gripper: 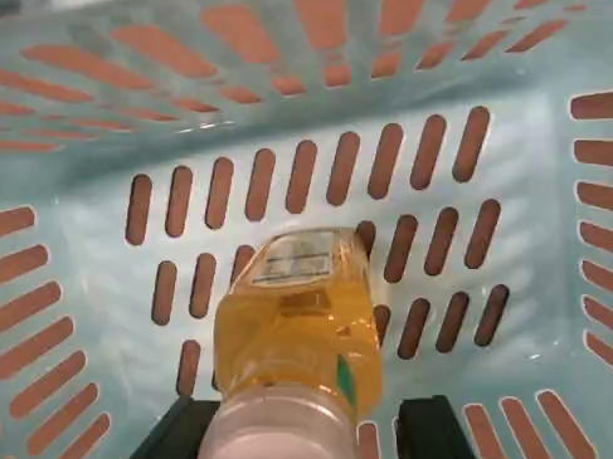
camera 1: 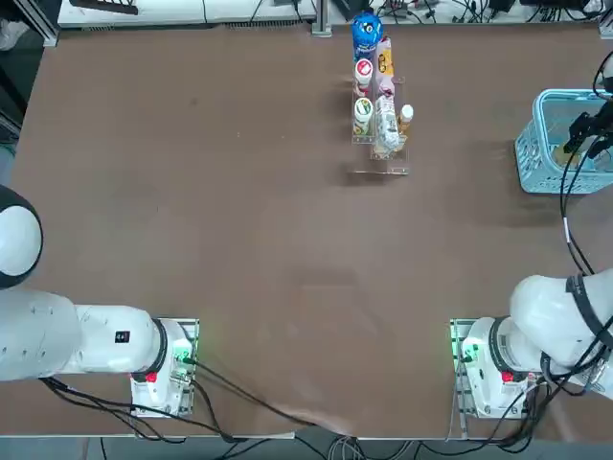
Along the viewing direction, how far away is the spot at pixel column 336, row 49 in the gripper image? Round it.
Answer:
Approximately 6 in.
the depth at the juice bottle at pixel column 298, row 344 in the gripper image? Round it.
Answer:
Maybe 6 in.
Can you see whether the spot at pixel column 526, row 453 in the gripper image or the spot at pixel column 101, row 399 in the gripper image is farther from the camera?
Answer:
The more distant is the spot at pixel column 101, row 399 in the gripper image.
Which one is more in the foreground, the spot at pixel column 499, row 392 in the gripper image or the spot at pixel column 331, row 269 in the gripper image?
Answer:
The spot at pixel column 331, row 269 in the gripper image is closer to the camera.
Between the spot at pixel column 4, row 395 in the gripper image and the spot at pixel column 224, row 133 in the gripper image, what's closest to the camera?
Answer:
It's the spot at pixel column 4, row 395 in the gripper image.
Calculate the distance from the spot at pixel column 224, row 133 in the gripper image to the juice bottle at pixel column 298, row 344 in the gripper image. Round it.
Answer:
They're about 5 in apart.
